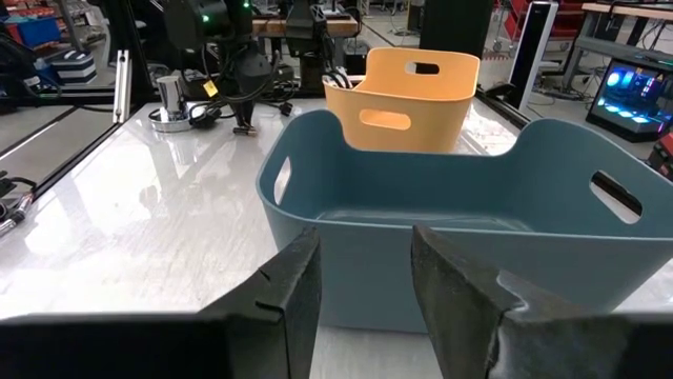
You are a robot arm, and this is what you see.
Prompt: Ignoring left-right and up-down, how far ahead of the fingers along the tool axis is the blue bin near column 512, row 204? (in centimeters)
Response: 23.4

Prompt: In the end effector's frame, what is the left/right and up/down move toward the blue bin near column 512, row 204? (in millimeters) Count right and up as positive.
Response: (173, -85)

